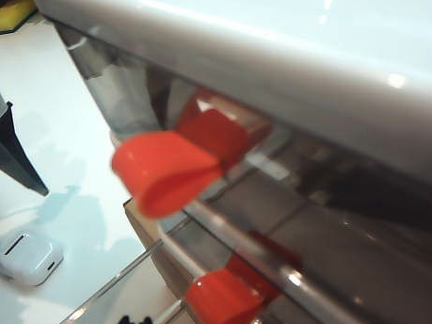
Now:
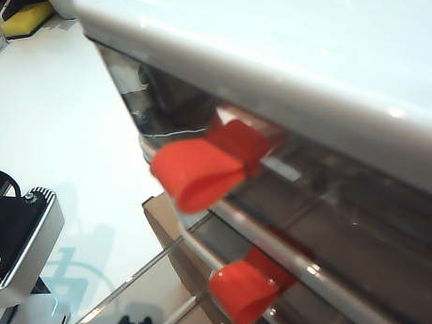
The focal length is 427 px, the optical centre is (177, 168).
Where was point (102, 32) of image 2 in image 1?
[56, 7]
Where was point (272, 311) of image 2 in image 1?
[257, 323]
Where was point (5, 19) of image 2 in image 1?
out of view
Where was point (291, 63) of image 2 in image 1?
[265, 28]
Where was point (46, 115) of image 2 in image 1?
[29, 112]
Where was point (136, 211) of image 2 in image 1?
[119, 210]
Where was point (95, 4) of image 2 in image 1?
out of view
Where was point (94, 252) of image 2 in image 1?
[76, 254]
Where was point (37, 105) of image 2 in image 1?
[19, 102]
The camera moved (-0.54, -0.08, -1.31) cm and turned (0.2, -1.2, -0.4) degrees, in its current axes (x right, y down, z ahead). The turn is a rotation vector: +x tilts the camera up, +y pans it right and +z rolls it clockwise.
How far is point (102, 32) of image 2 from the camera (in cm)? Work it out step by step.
In image 1: (56, 7)
Lens distortion: small
With the camera's turn undone = (56, 7) rotated by (-0.2, 1.2, 0.4) degrees = (67, 9)
Disparity in x = 67 - 102 = -35 px
Pixels from centre = 67 - 177 = -110 px
Depth = (focal length × move right - pixels from centre × move ahead) / disparity = (427 × (-0.54) - (-110) × (-1.31)) / (-35) = (-230.58 - 144.1) / (-35) = -374.68 / (-35) = 10.7 cm
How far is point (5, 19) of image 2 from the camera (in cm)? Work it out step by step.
In image 1: out of view, so can't triangulate
Depth by eye ≈ 95.9 cm
